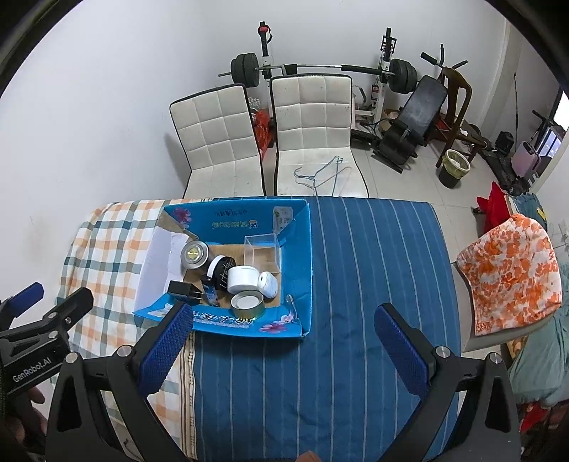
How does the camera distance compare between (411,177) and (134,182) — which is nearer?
(134,182)

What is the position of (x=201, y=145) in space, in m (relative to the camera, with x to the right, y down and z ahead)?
(-0.424, -0.507, 1.015)

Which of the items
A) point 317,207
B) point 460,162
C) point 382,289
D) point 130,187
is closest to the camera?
point 382,289

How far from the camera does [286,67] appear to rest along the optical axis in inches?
49.85

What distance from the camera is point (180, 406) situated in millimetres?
337

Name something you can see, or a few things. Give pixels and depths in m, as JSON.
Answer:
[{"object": "blue striped cloth", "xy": [356, 284], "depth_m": 0.442}]

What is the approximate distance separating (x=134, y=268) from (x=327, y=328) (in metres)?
0.51

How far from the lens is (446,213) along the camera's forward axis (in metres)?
1.33

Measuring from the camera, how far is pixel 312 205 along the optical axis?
21.42 inches

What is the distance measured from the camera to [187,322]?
0.10m

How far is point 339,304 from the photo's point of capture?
426mm

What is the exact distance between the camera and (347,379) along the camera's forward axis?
13.80 inches

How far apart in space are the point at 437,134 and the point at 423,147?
223mm

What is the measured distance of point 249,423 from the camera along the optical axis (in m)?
0.32

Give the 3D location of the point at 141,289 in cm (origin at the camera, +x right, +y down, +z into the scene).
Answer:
(-28.6, 9.6, 37.3)

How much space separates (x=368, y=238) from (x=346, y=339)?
0.773 feet

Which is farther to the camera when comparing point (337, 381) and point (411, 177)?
point (411, 177)

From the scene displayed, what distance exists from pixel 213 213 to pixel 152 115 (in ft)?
3.00
